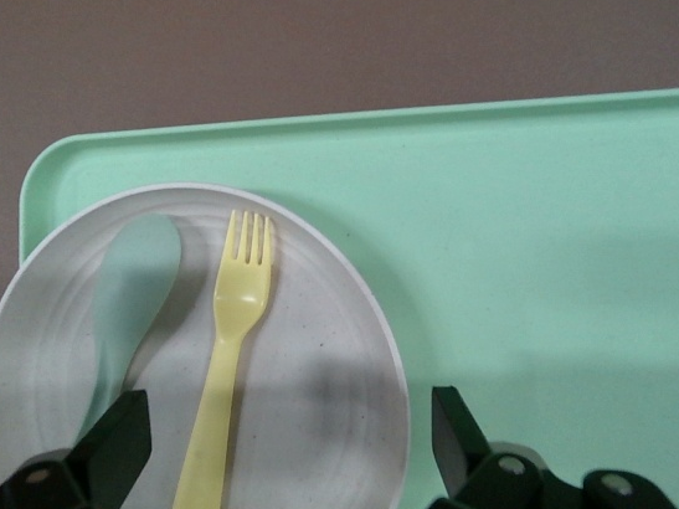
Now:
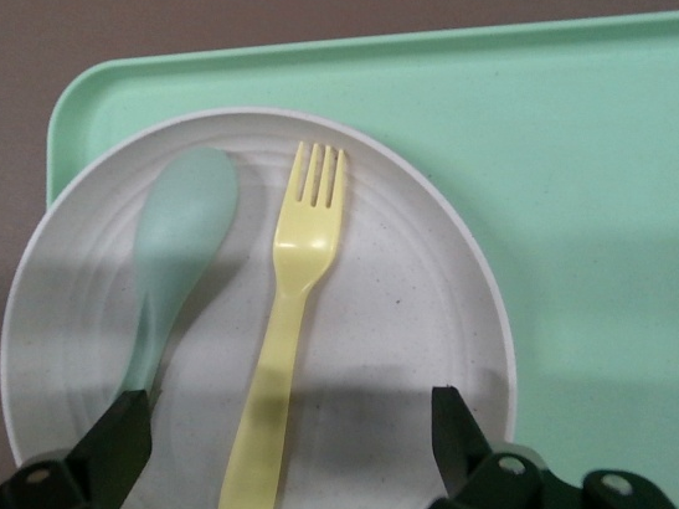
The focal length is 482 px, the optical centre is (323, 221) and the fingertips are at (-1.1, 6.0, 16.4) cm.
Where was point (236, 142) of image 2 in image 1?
[180, 208]
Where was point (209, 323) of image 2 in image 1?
[161, 363]
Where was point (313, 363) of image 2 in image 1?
[250, 397]
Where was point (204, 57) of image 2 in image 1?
[157, 133]
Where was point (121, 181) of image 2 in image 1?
[82, 242]
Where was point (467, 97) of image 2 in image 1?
[379, 167]
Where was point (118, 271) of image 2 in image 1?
[83, 317]
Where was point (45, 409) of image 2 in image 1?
[17, 420]
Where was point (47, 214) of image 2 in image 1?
[18, 273]
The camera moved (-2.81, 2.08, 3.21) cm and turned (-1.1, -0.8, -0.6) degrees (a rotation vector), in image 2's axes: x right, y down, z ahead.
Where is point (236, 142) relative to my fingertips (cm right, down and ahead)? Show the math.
Match in image 1: (180, 208)
Lens distortion: small
Corrected for the turn = (180, 208) rotated by (1.1, 0.8, 0.6) degrees = (187, 197)
Shift in y = 197 − 142 = 55 px
Pixels from centre = 197 − 221 = -24 px
Depth = (focal length × move down − pixels from centre × move ahead) / shift = (482 × 2.08 − (-24) × 3.21) / 55 = (1002.56 − (-77.04)) / 55 = 1079.6 / 55 = 19.6 cm
Right of the camera = (x − centre x) × depth / focal length = (236 − 323) × 19.6 / 482 = -3.5 cm
Down from the camera = (y − centre y) × depth / focal length = (142 − 221) × 19.6 / 482 = -3.2 cm
From the fingertips = (right, down, depth) − fingertips = (-3.5, -3.2, 19.6) − (-1.1, 6.0, 16.4) = (-2.4, -9.2, 3.2) cm
Between the fingers? no
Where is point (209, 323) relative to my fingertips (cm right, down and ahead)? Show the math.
Match in image 1: (161, 363)
Lens distortion: small
Corrected for the turn = (161, 363) rotated by (1.1, 0.8, 0.6) degrees = (168, 351)
Shift in x = 168 − 209 = -41 px
Pixels from centre = 168 − 323 = -155 px
Depth = (focal length × move right − pixels from centre × move ahead) / shift = (482 × (-2.81) − (-155) × 3.21) / (-41) = (-1354.42 − (-497.55)) / (-41) = -856.87 / (-41) = 20.9 cm
Right of the camera = (x − centre x) × depth / focal length = (209 − 323) × 20.9 / 482 = -4.9 cm
Down from the camera = (y − centre y) × depth / focal length = (323 − 221) × 20.9 / 482 = 4.4 cm
From the fingertips = (right, down, depth) − fingertips = (-4.9, 4.4, 20.9) − (-1.1, 6.0, 16.4) = (-3.8, -1.6, 4.5) cm
Between the fingers? no
